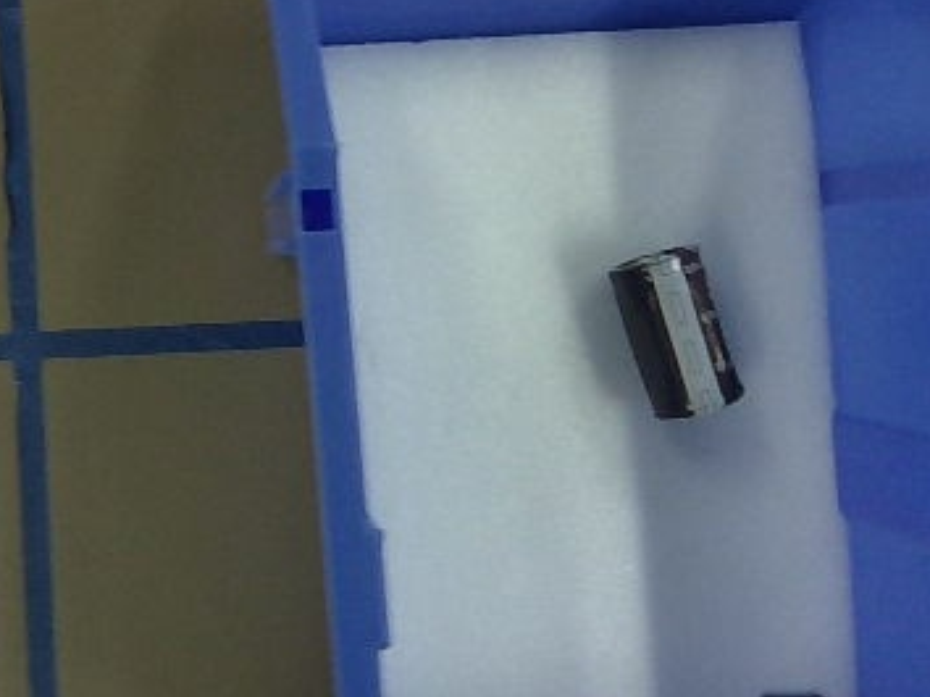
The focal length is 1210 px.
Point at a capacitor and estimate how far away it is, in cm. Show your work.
Position in the image: (668, 316)
Edges: (650, 253), (701, 413)
Size in the image = sqrt((701 - 650)^2 + (413 - 253)^2) = 168 px
Physical size: about 5.9 cm
Depth = focal length * physical size / size in the image = 1210 * 5.9 / 168 = 42.5 cm
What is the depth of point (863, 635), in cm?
43.6
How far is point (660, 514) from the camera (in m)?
0.437
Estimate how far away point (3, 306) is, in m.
0.429
